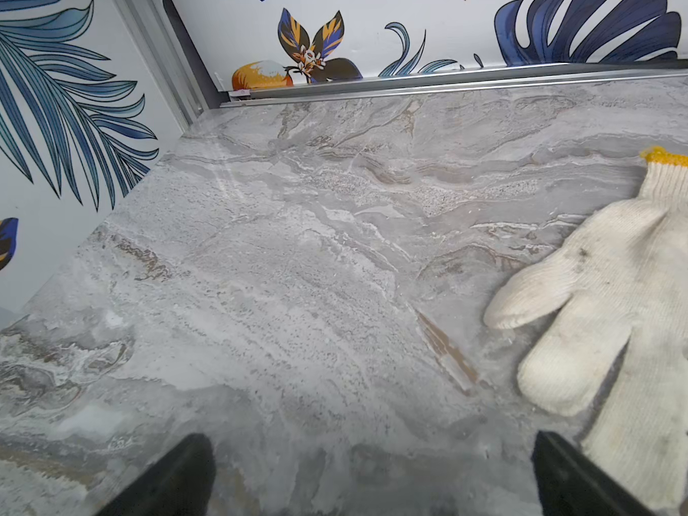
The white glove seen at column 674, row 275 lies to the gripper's right.
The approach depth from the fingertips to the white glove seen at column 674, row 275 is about 3.6 in.
